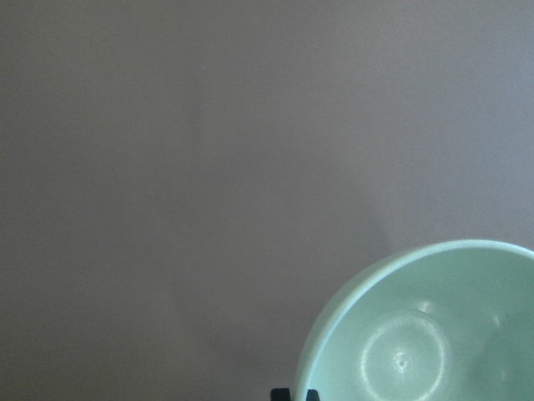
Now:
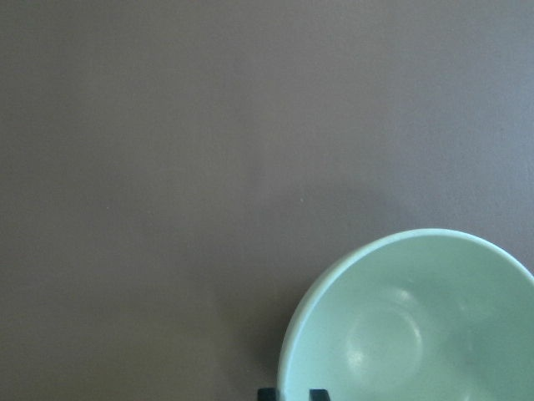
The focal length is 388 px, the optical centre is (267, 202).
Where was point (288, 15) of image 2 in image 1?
[458, 184]
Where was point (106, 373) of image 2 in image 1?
out of view
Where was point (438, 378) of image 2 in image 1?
out of view
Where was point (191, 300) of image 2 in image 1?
out of view
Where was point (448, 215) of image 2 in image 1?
out of view
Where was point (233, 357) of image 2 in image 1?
out of view
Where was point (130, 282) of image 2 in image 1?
out of view
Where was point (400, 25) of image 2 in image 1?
out of view
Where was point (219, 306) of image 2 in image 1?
out of view
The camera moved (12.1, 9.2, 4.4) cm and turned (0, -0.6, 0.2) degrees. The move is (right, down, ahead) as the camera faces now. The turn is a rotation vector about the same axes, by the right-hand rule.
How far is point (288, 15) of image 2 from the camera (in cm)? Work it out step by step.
Same point in image 1: (458, 184)
Lens distortion: small
Corrected for the turn = (458, 184) rotated by (0, 0.6, -0.2) degrees = (463, 183)
Shift in x = 463 - 288 = 175 px
Pixels from centre = 463 - 267 = 196 px
Depth = (focal length * move right - pixels from centre * move ahead) / shift = (388 * 12.1 - 196 * 4.4) / 175 = (4694.8 - 862.4) / 175 = 3832.4 / 175 = 21.9 cm
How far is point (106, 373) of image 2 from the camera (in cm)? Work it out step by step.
Same point in image 1: out of view, so can't triangulate
Estimated depth: about 19.7 cm
